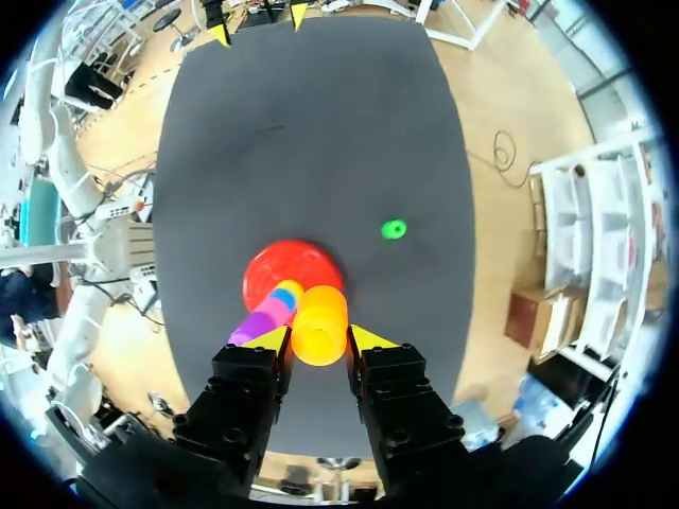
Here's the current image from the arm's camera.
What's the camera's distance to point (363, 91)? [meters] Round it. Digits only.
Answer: 0.35
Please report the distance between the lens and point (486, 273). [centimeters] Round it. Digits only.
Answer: 108
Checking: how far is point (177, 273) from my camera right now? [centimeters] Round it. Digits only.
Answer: 41
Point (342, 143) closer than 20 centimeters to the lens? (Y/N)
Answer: N
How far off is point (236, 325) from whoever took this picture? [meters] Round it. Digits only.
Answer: 0.41
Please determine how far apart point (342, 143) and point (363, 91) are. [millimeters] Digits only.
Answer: 126
